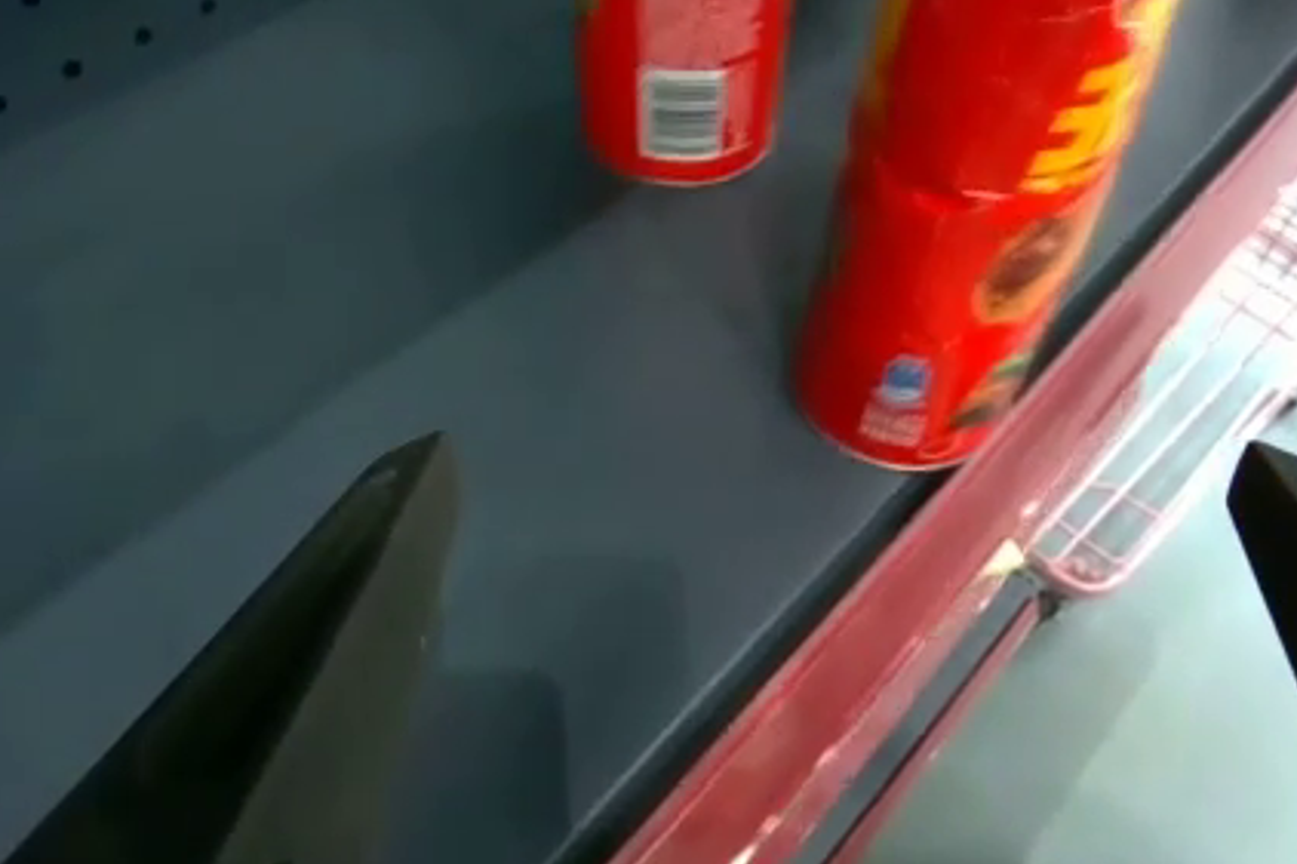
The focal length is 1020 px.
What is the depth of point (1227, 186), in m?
0.373
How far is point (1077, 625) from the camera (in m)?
1.328
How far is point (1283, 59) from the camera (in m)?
0.410
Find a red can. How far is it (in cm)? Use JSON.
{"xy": [686, 7], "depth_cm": 28.6}
